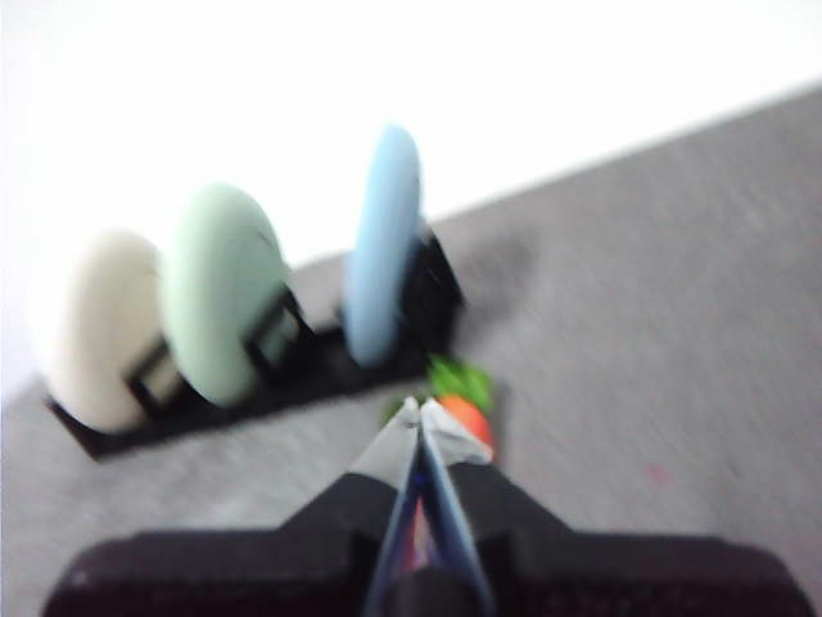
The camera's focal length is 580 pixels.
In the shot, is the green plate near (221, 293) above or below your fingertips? above
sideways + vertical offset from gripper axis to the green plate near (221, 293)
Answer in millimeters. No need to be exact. 153 mm left / 80 mm down
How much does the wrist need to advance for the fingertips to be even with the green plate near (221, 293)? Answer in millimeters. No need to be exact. 305 mm
